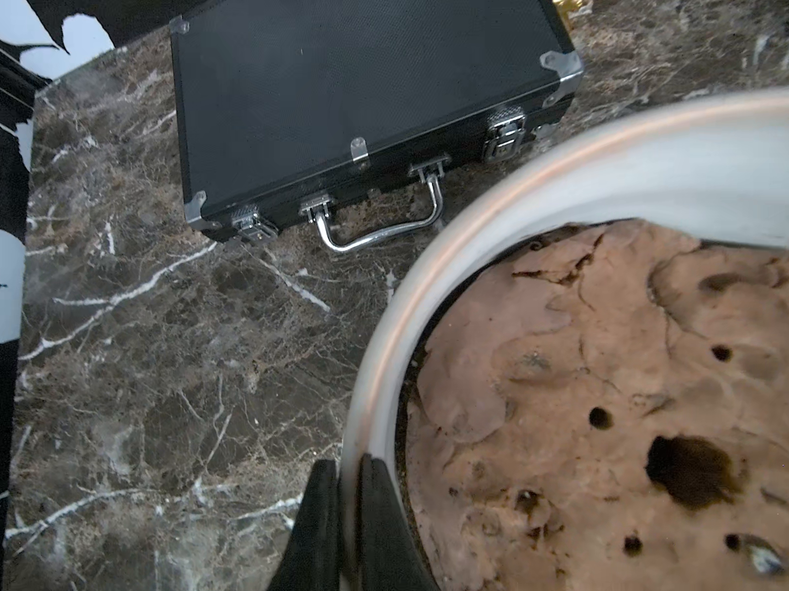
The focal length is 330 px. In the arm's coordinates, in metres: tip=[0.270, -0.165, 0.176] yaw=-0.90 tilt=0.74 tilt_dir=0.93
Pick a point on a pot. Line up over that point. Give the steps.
Pot: at (718, 167)
Spot straight below the gripper: (350, 474)
Error right in the image ~ 0.112 m
Error up in the image ~ 0.081 m
Image right, in the arm's axes = (cos(yaw), sin(yaw)) = (cos(-0.90), sin(-0.90)) = (0.622, -0.783)
Image up, in the arm's axes = (-sin(yaw), cos(yaw)) = (0.783, 0.622)
Move = error right * image right + error up * image up = 0.112 * (0.622, -0.783) + 0.081 * (0.783, 0.622) = (0.133, -0.037) m
Target = tip + move = (0.270, -0.165) + (0.133, -0.037) = (0.403, -0.202) m
Distance to move = sqrt(0.133**2 + (-0.037)**2) = 0.138 m
Lined up before moving (within 0.02 m)? 0.138 >= 0.02, so no
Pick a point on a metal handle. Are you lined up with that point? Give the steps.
Metal handle: at (317, 210)
Spot straight below the gripper: (350, 474)
Error right in the image ~ -0.060 m
Error up in the image ~ 0.151 m
Image right, in the arm's axes = (cos(yaw), sin(yaw)) = (cos(-0.90), sin(-0.90)) = (0.622, -0.783)
Image up, in the arm's axes = (-sin(yaw), cos(yaw)) = (0.783, 0.622)
Move = error right * image right + error up * image up = -0.060 * (0.622, -0.783) + 0.151 * (0.783, 0.622) = (0.081, 0.141) m
Target = tip + move = (0.270, -0.165) + (0.081, 0.141) = (0.351, -0.024) m
Distance to move = sqrt(0.081**2 + 0.141**2) = 0.163 m
Lined up (within 0.02 m)? 0.163 >= 0.02, so no
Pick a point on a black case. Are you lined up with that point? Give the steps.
Black case: at (327, 93)
Spot straight below the gripper: (350, 474)
Error right in the image ~ -0.040 m
Error up in the image ~ 0.222 m
Image right, in the arm's axes = (cos(yaw), sin(yaw)) = (cos(-0.90), sin(-0.90)) = (0.622, -0.783)
Image up, in the arm's axes = (-sin(yaw), cos(yaw)) = (0.783, 0.622)
Move = error right * image right + error up * image up = -0.040 * (0.622, -0.783) + 0.222 * (0.783, 0.622) = (0.149, 0.169) m
Target = tip + move = (0.270, -0.165) + (0.149, 0.169) = (0.419, 0.004) m
Distance to move = sqrt(0.149**2 + 0.169**2) = 0.225 m
Lined up (within 0.02 m)? 0.225 >= 0.02, so no
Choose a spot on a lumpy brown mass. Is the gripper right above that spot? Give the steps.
Lumpy brown mass: at (620, 417)
Spot straight below the gripper: (350, 474)
Error right in the image ~ 0.083 m
Error up in the image ~ 0.013 m
Image right, in the arm's axes = (cos(yaw), sin(yaw)) = (cos(-0.90), sin(-0.90)) = (0.622, -0.783)
Image up, in the arm's axes = (-sin(yaw), cos(yaw)) = (0.783, 0.622)
Move = error right * image right + error up * image up = 0.083 * (0.622, -0.783) + 0.013 * (0.783, 0.622) = (0.062, -0.057) m
Target = tip + move = (0.270, -0.165) + (0.062, -0.057) = (0.332, -0.222) m
Distance to move = sqrt(0.062**2 + (-0.057)**2) = 0.084 m
Lined up (within 0.02 m)? 0.084 >= 0.02, so no
